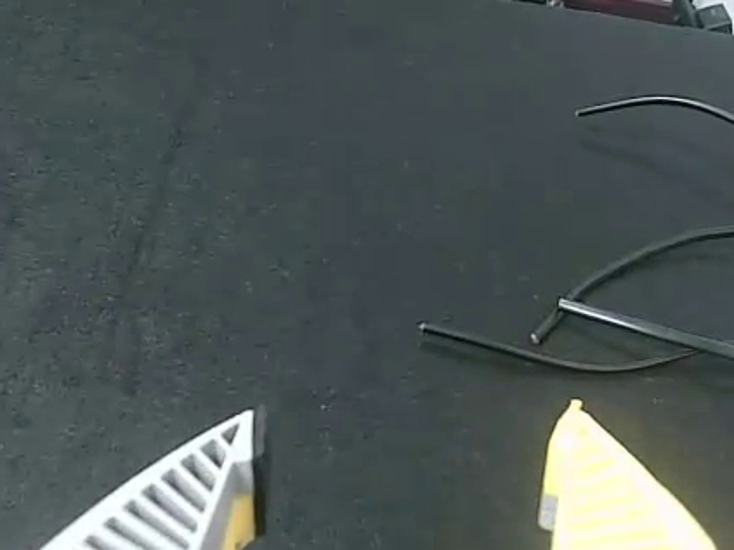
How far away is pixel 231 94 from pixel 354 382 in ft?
0.488

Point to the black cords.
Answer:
[670,337]

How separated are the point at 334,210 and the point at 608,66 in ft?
0.562

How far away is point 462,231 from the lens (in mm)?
319

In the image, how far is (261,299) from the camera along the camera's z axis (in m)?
0.283

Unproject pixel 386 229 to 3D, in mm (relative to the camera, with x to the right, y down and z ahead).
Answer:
(7, -18, 313)

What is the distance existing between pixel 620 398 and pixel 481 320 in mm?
54

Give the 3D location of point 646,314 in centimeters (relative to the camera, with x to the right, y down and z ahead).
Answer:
(10.6, 1.5, 31.0)

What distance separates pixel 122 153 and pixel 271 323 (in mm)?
100

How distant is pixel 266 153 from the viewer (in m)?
0.327

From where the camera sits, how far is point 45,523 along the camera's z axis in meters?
0.224

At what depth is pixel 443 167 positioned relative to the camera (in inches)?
13.34

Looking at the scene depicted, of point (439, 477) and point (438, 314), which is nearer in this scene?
point (439, 477)

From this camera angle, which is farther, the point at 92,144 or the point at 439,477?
the point at 92,144

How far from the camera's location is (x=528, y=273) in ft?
1.023

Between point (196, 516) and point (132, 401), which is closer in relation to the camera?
point (196, 516)

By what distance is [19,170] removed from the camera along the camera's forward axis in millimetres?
300

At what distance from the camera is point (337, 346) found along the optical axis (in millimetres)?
277
